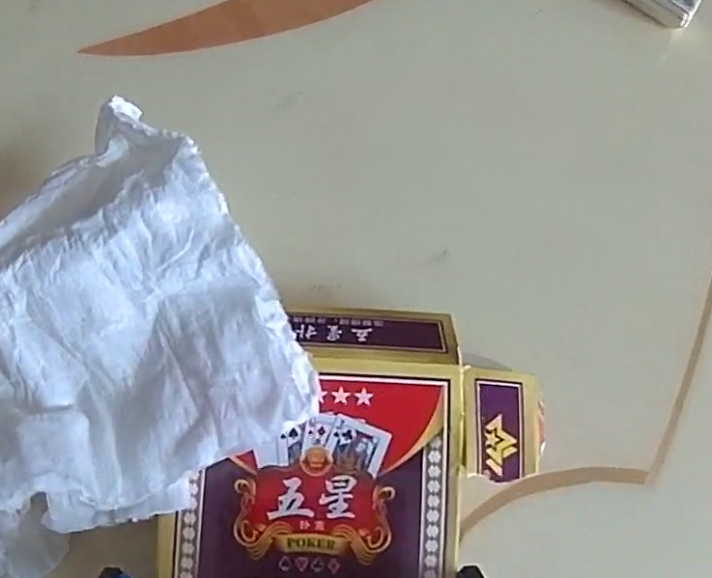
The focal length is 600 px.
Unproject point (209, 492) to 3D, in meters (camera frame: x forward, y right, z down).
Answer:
(0.104, -0.027, 0.038)

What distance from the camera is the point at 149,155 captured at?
120 mm

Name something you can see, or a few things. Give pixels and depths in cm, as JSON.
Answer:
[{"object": "cream round table", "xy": [681, 354], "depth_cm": 15.7}, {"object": "crumpled white tissue", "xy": [93, 374], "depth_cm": 10.8}]

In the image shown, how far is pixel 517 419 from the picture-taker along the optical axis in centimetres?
12.0

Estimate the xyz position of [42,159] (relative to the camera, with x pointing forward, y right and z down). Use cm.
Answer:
(17.1, -9.8, -4.7)

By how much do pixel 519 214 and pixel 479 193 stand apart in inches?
0.52

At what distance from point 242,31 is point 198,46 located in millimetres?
17

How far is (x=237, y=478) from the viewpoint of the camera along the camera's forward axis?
0.105 metres

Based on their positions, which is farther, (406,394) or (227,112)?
(227,112)

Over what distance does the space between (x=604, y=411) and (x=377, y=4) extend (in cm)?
16.6

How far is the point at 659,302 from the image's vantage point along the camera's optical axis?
16.4cm

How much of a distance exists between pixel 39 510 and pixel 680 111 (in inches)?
9.77

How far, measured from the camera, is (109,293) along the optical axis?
10.9 cm

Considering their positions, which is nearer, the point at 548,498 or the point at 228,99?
the point at 548,498

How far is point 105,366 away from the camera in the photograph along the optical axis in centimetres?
10.9

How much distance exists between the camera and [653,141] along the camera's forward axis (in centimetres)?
19.5

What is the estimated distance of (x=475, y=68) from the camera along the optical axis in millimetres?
200
